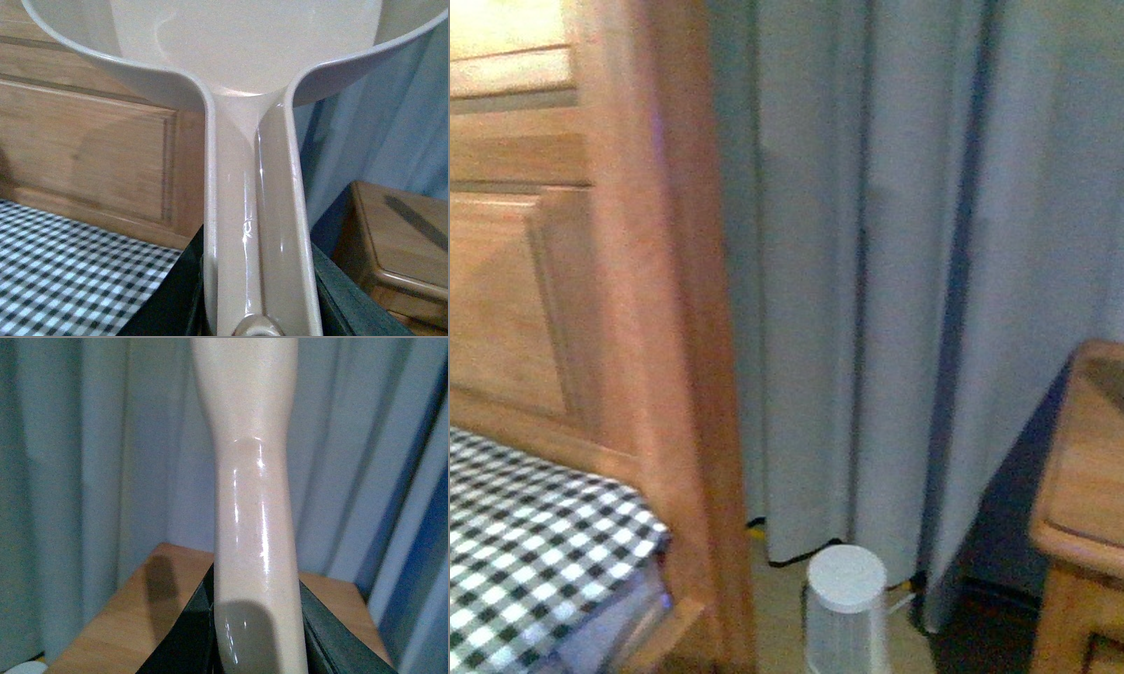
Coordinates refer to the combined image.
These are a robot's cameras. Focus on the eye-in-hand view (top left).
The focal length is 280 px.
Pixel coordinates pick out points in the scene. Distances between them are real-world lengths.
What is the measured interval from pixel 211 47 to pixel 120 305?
36.0 centimetres

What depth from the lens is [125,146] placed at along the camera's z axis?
477 mm

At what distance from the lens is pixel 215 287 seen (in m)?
0.07

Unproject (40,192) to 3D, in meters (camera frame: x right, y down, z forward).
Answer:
(-0.367, 0.042, 0.557)

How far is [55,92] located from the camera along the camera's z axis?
0.47m

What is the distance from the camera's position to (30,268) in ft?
1.38

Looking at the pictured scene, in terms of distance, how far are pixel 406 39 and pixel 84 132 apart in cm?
49.5

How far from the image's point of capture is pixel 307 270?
0.07 meters

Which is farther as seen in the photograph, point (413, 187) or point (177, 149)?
point (413, 187)

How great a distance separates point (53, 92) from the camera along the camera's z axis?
0.47 metres

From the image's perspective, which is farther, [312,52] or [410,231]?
[410,231]

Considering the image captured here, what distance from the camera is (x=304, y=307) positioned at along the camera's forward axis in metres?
0.07

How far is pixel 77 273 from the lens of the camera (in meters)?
0.42

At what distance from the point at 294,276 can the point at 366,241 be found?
1.987 ft

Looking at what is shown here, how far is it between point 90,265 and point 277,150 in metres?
0.45

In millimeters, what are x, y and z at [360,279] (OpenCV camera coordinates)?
(278, 218, 561)

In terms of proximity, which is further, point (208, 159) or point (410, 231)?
point (410, 231)
